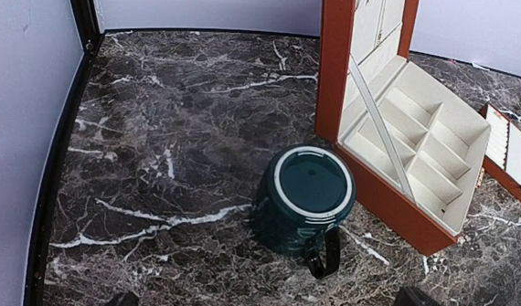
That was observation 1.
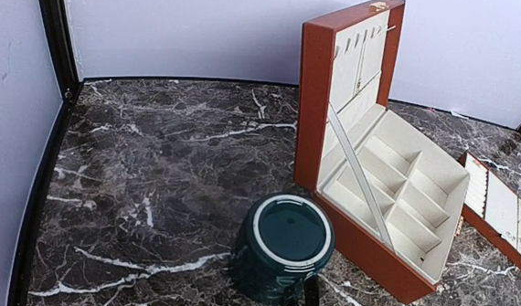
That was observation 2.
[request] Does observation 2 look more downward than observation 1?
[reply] no
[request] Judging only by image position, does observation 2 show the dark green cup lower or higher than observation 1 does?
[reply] lower
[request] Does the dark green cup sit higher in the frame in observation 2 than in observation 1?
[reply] no
